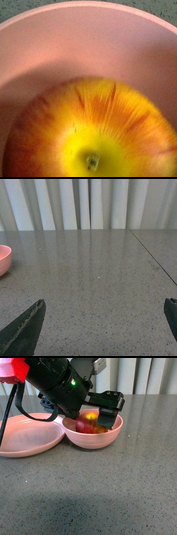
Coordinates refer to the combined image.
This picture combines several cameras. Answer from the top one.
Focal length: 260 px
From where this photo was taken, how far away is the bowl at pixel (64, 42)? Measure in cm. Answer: roughly 13.0 cm
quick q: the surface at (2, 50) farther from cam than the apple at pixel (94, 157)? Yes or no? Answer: yes
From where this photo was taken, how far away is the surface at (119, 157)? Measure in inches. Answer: roughly 3.4 in
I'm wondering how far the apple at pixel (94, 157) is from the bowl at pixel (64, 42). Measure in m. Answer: roughly 0.065 m
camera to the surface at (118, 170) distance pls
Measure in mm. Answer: roughly 87 mm
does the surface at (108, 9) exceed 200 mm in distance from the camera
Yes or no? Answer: no
